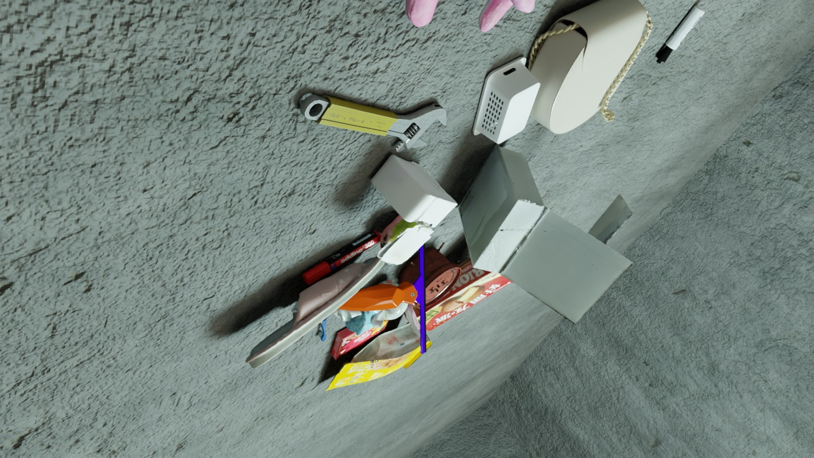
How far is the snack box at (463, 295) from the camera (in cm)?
130.8
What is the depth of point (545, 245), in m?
0.93
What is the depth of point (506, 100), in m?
0.88
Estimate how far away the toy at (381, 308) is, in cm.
112.6
